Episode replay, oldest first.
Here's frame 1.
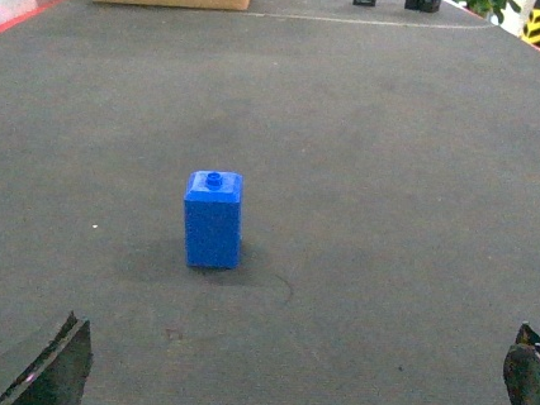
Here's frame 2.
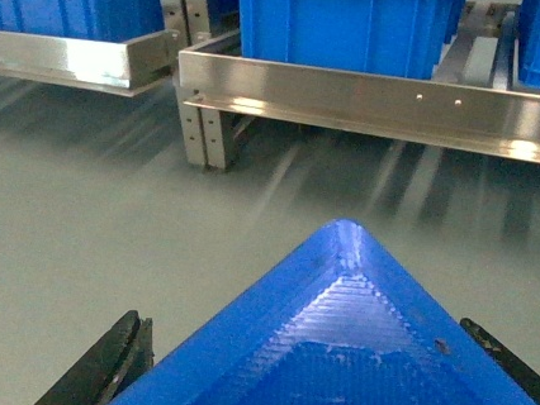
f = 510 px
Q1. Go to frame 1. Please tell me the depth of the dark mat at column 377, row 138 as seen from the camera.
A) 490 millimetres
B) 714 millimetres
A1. B

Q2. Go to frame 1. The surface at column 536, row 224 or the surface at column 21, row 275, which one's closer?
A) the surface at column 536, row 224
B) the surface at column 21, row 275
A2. B

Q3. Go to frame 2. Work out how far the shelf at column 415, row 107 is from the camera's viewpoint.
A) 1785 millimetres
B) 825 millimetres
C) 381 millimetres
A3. B

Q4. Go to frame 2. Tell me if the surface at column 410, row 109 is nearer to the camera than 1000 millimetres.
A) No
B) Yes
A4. B

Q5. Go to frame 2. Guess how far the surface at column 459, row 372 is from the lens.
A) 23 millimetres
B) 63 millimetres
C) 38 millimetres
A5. B

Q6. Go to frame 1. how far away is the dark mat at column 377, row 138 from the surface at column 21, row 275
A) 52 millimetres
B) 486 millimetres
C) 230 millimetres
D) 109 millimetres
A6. B

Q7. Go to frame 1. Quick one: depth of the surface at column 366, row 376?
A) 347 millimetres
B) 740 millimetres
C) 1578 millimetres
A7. A

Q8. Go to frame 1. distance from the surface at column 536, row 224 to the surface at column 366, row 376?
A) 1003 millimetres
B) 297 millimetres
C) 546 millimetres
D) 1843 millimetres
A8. B

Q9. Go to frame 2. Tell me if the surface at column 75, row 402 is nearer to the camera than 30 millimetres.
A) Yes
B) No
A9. B

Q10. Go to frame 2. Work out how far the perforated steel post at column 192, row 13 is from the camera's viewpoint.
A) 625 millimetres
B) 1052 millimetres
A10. B

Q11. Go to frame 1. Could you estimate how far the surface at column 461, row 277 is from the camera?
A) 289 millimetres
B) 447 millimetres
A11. B

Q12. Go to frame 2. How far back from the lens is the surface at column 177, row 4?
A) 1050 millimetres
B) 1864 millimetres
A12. A

